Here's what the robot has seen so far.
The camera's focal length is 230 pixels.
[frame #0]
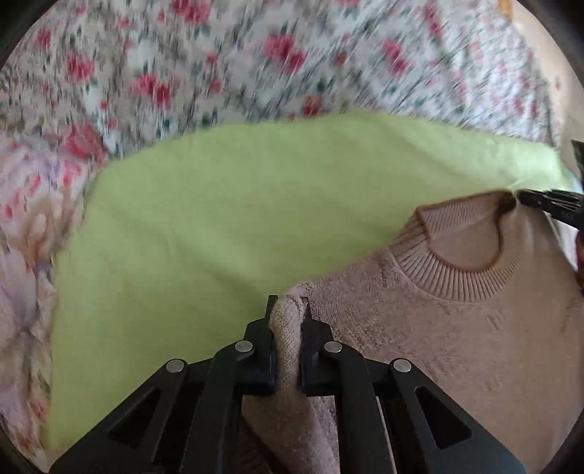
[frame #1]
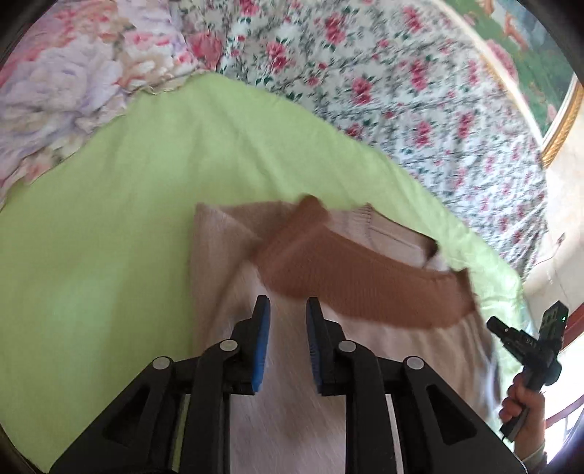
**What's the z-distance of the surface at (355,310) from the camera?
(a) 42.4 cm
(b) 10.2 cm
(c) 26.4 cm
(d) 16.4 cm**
(d) 16.4 cm

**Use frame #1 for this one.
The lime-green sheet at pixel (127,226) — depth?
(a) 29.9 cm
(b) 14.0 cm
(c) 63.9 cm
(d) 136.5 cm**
(b) 14.0 cm

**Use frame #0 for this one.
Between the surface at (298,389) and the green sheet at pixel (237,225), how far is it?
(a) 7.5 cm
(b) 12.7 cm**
(b) 12.7 cm

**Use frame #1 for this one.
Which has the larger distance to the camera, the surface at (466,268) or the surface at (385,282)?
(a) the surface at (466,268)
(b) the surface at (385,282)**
(a) the surface at (466,268)

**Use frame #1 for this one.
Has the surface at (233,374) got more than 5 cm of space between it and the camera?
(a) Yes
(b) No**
(a) Yes

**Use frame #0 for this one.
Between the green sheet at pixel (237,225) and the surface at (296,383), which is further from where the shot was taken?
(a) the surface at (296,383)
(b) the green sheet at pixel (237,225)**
(b) the green sheet at pixel (237,225)

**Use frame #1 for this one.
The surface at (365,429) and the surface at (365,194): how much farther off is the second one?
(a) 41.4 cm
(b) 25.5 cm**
(b) 25.5 cm

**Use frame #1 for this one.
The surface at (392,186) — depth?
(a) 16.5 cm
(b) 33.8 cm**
(b) 33.8 cm

